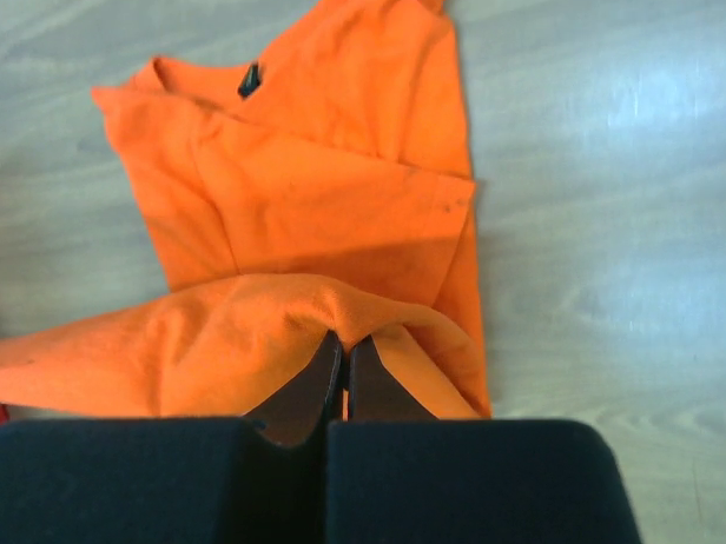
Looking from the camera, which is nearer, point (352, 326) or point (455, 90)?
point (352, 326)

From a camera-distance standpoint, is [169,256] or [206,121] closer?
[206,121]

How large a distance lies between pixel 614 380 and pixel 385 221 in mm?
152

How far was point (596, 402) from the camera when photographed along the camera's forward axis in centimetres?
25.3

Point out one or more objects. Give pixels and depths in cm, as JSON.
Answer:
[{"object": "shirt", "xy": [330, 216], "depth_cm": 27.5}]

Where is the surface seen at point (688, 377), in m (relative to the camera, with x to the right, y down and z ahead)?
(0.168, 0.054, 0.234)

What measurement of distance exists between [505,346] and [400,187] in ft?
0.356

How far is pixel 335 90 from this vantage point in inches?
9.92

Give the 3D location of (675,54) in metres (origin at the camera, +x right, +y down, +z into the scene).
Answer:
(0.141, -0.098, 0.205)

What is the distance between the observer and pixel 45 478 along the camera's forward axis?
32 millimetres

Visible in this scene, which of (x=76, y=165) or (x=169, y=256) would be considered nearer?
(x=169, y=256)

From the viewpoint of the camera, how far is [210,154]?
0.934ft

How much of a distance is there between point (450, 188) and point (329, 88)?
0.086m

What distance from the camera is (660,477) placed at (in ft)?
0.822

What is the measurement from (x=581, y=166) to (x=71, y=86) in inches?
13.38

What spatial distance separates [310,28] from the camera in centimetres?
25.5

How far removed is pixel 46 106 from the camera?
0.339m

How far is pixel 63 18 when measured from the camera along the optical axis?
1.037ft
